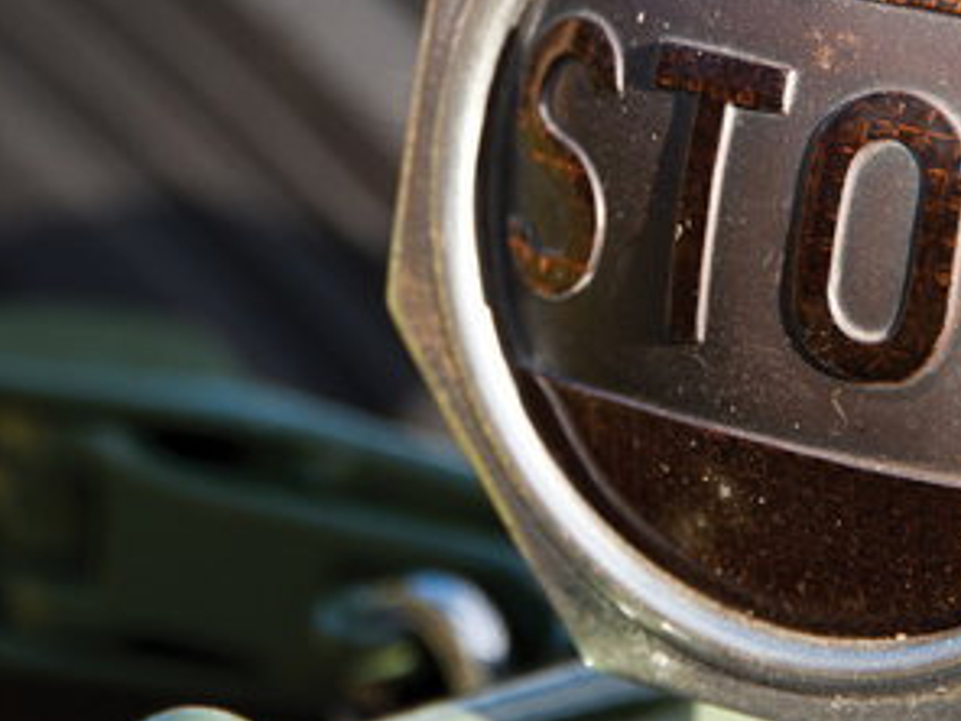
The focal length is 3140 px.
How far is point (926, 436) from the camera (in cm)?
27.6
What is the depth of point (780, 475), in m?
0.284
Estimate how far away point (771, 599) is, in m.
0.286
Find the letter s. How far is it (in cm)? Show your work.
Position in the image: (563, 157)
Edges: (556, 297), (573, 14)
Size in pixels = sqrt((573 - 556)^2 + (297 - 14)^2) = 284 px
Real size ≈ 2.6 cm
Depth = focal length * real size / size in pixels = 3140 * 2.6 / 284 = 28.7 cm
